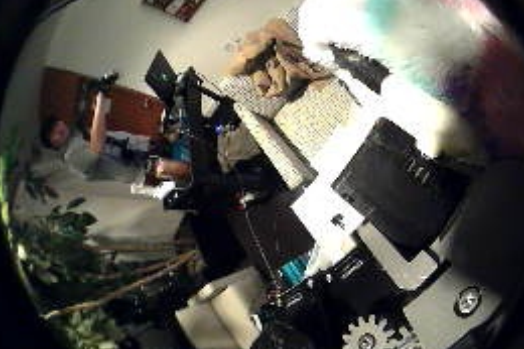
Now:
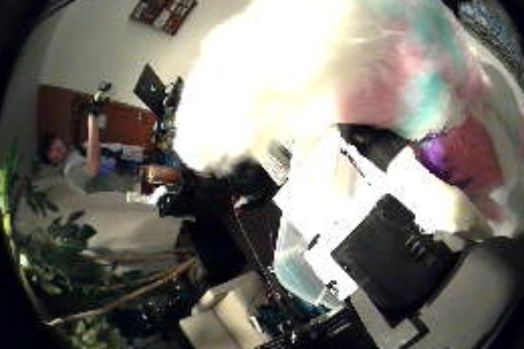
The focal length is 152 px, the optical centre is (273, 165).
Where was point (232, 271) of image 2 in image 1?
[233, 268]
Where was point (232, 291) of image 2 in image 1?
[232, 286]
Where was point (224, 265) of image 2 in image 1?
[224, 259]
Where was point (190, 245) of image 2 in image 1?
[191, 237]
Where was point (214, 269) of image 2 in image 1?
[214, 264]
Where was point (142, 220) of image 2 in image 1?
[143, 209]
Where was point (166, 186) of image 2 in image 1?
[174, 182]
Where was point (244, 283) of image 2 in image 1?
[244, 279]
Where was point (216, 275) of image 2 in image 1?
[216, 269]
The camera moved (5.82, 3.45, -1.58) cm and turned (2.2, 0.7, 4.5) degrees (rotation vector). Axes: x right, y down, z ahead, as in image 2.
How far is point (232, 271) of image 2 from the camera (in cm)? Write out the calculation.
Same point in image 1: (233, 268)
Lens distortion: too large to triangulate
Depth by eye ≈ 126.1 cm
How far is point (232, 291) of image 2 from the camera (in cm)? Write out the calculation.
Same point in image 1: (232, 286)
Lens distortion: too large to triangulate
Depth by eye ≈ 94.2 cm
